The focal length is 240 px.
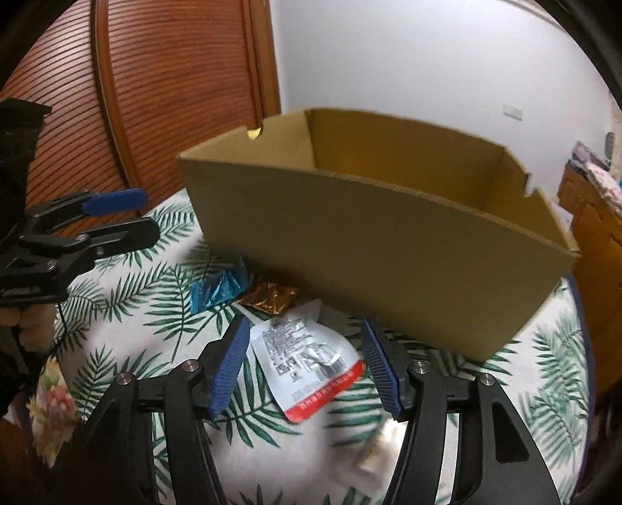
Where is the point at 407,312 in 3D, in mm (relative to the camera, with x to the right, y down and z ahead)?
(72, 39, 156)

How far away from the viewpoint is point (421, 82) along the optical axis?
4.086 feet

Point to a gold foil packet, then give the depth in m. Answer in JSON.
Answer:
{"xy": [268, 299], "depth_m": 0.195}

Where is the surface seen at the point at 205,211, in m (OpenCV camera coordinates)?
(-0.095, -0.044, 0.212)

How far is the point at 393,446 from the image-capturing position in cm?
10.5

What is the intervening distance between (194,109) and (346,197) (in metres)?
0.906

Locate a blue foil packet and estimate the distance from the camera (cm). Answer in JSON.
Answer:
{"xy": [218, 291], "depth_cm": 21.2}

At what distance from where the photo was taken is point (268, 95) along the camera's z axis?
1.683 meters

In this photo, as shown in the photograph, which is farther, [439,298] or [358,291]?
[358,291]

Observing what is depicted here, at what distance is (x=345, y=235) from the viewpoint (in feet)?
0.458

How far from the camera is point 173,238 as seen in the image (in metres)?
0.298

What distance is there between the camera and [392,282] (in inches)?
5.68

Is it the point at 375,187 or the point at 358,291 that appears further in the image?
the point at 358,291

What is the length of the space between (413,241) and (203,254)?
0.772 feet

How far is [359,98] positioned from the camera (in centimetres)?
157.3

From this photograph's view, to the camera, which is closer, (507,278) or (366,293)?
(507,278)

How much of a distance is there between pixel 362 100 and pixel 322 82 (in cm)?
38.1

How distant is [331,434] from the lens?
0.415ft

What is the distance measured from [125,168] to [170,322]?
66.7 cm

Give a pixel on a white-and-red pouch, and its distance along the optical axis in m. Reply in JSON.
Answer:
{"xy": [306, 361], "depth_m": 0.153}
